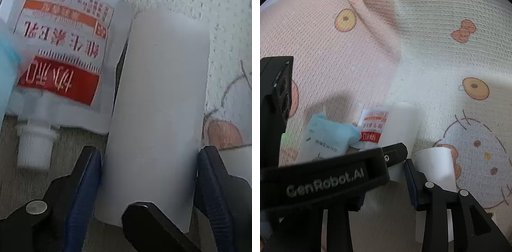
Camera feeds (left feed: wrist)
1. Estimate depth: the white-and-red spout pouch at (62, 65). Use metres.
Roughly 0.127 metres.
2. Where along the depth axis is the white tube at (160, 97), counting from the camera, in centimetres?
Roughly 12.5 centimetres.
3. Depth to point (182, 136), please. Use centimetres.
Roughly 12.2 centimetres.
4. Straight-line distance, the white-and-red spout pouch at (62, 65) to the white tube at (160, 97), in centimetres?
Roughly 4.7 centimetres.
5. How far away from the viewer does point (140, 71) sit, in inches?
Roughly 5.2 inches.
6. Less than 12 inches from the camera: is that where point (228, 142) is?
Yes.
